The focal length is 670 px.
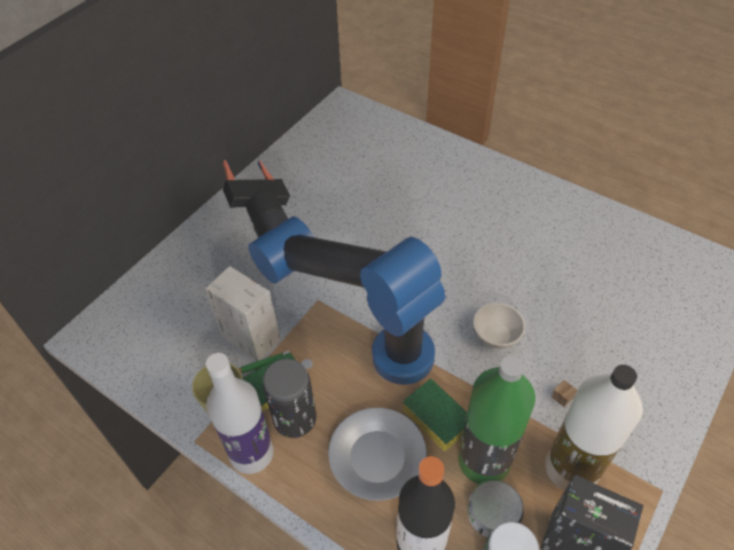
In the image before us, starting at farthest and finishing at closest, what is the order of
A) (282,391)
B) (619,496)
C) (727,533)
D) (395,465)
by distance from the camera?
(727,533) → (395,465) → (282,391) → (619,496)

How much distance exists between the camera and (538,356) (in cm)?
125.5

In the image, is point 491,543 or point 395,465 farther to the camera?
point 395,465

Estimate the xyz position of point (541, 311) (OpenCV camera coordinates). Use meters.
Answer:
(0.340, 0.070, 1.318)

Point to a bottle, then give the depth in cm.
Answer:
(496, 421), 92.5 cm

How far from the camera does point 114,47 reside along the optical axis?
1.12m

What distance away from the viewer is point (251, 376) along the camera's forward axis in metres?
1.21

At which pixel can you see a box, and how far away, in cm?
(243, 313), 113.5 cm

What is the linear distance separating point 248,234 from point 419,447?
60.6 centimetres

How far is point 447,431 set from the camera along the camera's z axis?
3.706 ft

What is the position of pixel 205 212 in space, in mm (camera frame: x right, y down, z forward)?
(-360, -139, 1498)

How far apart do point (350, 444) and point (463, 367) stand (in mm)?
257

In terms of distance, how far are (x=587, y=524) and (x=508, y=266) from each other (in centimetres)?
59.3

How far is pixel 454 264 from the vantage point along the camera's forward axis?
139.4cm

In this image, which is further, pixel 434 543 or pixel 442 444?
pixel 442 444

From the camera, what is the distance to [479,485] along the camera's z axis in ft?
3.52

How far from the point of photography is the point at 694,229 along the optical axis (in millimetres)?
2436

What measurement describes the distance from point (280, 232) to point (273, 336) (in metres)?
0.20

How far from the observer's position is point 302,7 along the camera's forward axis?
1.49 meters

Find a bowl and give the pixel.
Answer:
[499, 325]
